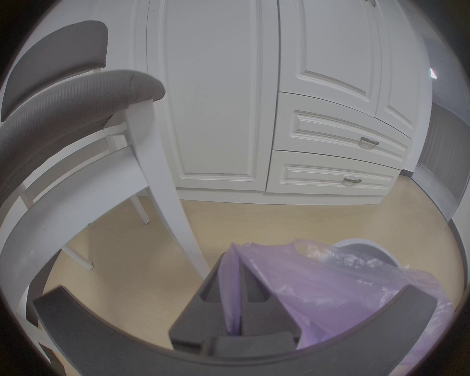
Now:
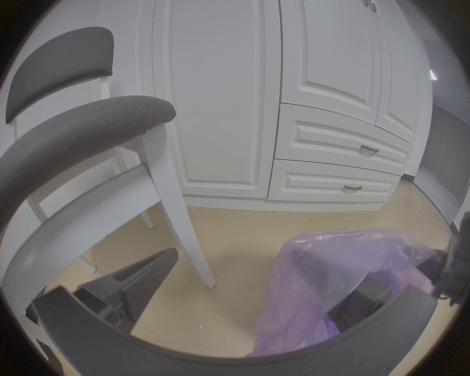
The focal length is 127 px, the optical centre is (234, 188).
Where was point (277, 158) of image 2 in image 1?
[275, 149]
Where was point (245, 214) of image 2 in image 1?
[243, 208]
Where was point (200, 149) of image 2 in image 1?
[196, 140]
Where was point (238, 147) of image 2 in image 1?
[235, 138]
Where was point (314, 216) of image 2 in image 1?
[313, 209]
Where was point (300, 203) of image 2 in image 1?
[299, 196]
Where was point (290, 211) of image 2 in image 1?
[289, 204]
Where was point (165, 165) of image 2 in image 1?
[153, 146]
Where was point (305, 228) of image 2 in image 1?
[304, 221]
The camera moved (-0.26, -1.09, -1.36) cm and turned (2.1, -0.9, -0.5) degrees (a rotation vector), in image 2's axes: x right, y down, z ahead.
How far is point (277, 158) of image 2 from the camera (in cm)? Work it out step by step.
Same point in image 1: (275, 149)
Lens distortion: small
Without the rotation = (275, 149) rotated by (-2.1, 0.9, 0.5) degrees = (277, 154)
Disparity in y = 154 − 158 = -4 px, too small to triangulate
Depth ≈ 42.1 cm
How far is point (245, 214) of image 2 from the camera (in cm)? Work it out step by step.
Same point in image 1: (243, 208)
Lens distortion: small
Without the rotation = (243, 208) rotated by (-2.1, 0.9, 0.5) degrees = (245, 213)
Disparity in y = 213 − 214 = -1 px, too small to triangulate
Depth ≈ 56.8 cm
